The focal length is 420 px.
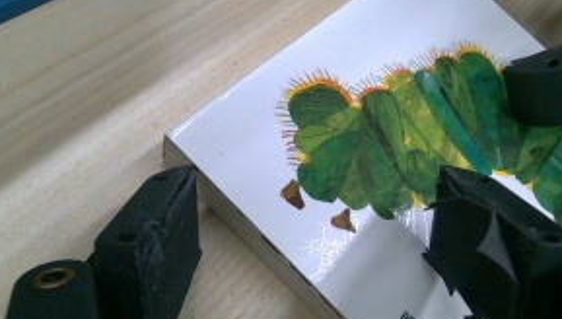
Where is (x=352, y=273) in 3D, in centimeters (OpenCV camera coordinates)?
(1.7, 2.8, 10.2)

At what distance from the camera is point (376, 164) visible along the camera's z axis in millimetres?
115

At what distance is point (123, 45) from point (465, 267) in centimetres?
10.9

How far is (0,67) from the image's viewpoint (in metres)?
0.114

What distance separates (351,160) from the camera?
0.113 meters

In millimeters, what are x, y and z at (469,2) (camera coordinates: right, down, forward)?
(68, -56, 153)

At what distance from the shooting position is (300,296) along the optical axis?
0.107m

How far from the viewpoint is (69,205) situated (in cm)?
10.4

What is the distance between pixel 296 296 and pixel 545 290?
0.198 ft

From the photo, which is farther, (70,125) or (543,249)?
(70,125)

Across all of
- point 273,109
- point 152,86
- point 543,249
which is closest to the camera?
point 543,249

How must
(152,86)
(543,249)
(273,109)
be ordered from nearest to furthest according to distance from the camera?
(543,249) < (273,109) < (152,86)

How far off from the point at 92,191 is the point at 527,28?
187mm

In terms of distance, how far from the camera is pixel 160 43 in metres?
0.131

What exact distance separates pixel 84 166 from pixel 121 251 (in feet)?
0.177

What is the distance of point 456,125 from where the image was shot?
0.421 feet

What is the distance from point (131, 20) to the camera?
0.431 ft

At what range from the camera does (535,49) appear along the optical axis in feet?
0.501

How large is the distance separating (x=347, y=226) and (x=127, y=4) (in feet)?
0.315

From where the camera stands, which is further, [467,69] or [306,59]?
[467,69]

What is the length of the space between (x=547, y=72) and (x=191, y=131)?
0.323 feet

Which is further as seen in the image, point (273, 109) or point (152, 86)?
point (152, 86)

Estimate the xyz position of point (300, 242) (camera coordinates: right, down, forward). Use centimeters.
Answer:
(0.5, 2.0, 10.1)
